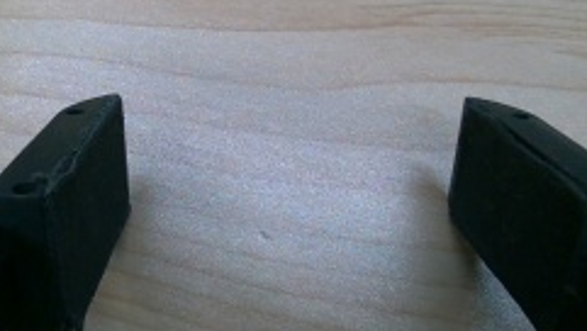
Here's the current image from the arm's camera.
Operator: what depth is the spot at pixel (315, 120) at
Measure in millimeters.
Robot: Along the camera's viewing axis, the spot at pixel (315, 120) is 115 mm out.
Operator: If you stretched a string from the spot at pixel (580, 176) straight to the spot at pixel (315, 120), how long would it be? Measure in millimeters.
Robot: Going straight from the spot at pixel (580, 176) to the spot at pixel (315, 120) covers 57 mm.
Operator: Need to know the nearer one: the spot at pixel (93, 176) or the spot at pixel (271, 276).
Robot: Between the spot at pixel (93, 176) and the spot at pixel (271, 276), the one closer to the camera is the spot at pixel (93, 176).
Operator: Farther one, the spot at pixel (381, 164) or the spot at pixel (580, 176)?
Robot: Of the pair the spot at pixel (381, 164) and the spot at pixel (580, 176), the one farther out is the spot at pixel (381, 164).
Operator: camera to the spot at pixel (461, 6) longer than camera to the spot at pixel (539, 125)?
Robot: Yes
